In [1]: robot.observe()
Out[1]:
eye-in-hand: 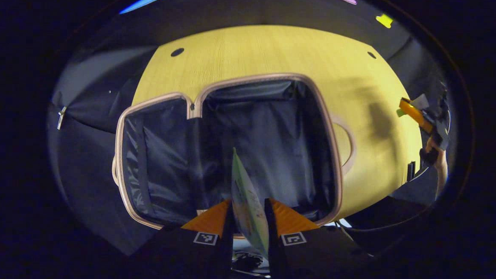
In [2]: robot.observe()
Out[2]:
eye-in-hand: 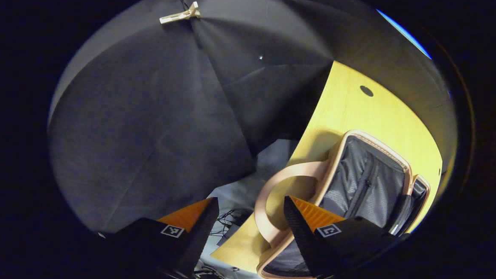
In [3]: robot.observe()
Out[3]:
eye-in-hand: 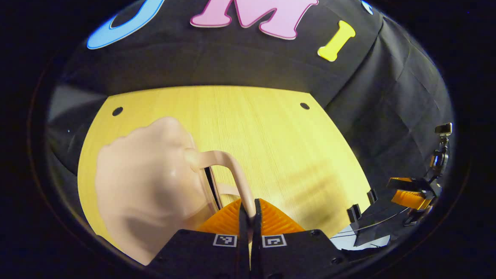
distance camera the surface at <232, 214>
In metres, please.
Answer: Depth: 0.103 m.
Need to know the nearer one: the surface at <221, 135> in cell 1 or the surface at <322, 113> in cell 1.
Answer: The surface at <322, 113> in cell 1 is in front.
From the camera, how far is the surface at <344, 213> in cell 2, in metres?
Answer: The surface at <344, 213> in cell 2 sits about 0.148 m away.
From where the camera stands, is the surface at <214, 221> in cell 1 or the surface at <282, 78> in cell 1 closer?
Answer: the surface at <214, 221> in cell 1
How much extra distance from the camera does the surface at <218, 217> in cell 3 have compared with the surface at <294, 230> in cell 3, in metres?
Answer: The surface at <218, 217> in cell 3 is farther by 0.020 m.
